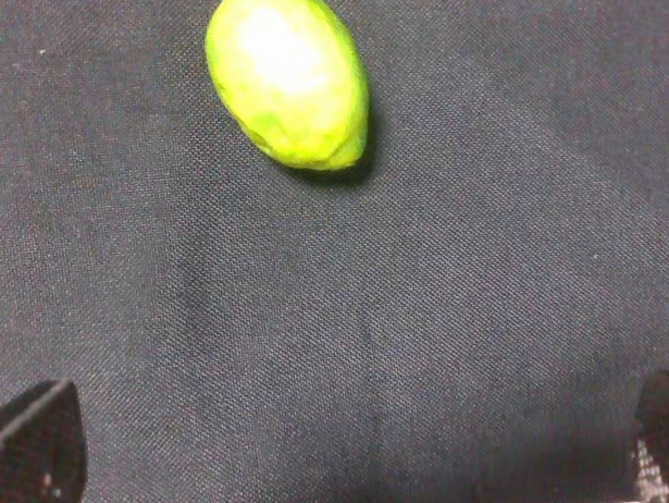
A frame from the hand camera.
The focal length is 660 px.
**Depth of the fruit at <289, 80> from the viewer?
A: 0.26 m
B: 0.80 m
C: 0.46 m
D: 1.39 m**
A: 0.26 m

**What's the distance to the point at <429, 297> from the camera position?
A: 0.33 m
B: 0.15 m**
A: 0.33 m

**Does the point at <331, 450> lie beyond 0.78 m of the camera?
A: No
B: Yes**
A: No

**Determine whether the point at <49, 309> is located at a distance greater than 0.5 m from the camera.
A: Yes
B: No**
B: No

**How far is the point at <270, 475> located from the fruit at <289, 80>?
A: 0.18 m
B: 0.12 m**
A: 0.18 m

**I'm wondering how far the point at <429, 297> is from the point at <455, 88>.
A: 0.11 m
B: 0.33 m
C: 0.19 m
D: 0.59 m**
A: 0.11 m

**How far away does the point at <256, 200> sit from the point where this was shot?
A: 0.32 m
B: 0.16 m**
A: 0.32 m

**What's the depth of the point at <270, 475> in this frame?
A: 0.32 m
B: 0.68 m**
A: 0.32 m

